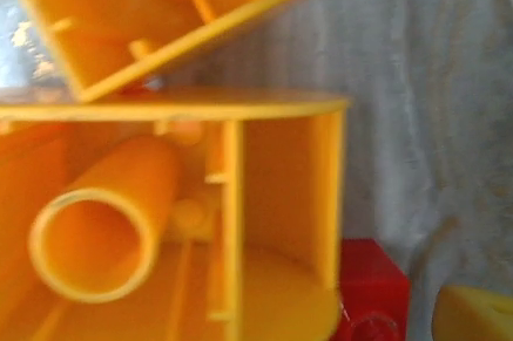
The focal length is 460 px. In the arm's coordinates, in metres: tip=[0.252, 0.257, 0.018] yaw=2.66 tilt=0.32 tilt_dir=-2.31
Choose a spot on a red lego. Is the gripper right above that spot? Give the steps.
Red lego: at (371, 338)
Going straight down, the gripper lands at: (249, 313)
Error right in the picture ≈ 0.017 m
Error up in the picture ≈ 0.007 m (as if seen from straight overhead; perspective puts the point's pixel below the landing spot)
Picture right, in the arm's axes = (cos(yaw), sin(yaw)) = (cos(2.66), sin(2.66)) = (-0.886, 0.463)
Picture up, in the arm's axes = (-sin(yaw), cos(yaw)) = (-0.463, -0.886)
Move = error right × picture right + error up × picture up = 0.017 × (-0.886, 0.463) + 0.007 × (-0.463, -0.886) = (-0.018, 0.002) m
Goal = tip + move = (0.252, 0.257) + (-0.018, 0.002) = (0.234, 0.259) m
Distance to move = √((-0.018)² + 0.002²) = 0.018 m
Lined up (within 0.02 m)? 0.018 < 0.02, so yes
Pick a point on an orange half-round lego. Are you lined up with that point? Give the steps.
Orange half-round lego: at (119, 234)
Going straight down, the gripper lands at: (249, 313)
Error right in the picture ≈ -0.020 m
Error up in the picture ≈ 0.027 m
Picture right, in the arm's axes = (cos(yaw), sin(yaw)) = (cos(2.66), sin(2.66)) = (-0.886, 0.463)
Picture up, in the arm's axes = (-sin(yaw), cos(yaw)) = (-0.463, -0.886)
Move = error right × picture right + error up × picture up = -0.020 × (-0.886, 0.463) + 0.027 × (-0.463, -0.886) = (0.005, -0.033) m
Goal = tip + move = (0.252, 0.257) + (0.005, -0.033) = (0.257, 0.224) m
Distance to move = √(0.005² + (-0.033)²) = 0.033 m
Lined up (within 0.02 m)? 0.033 ≥ 0.02, so no
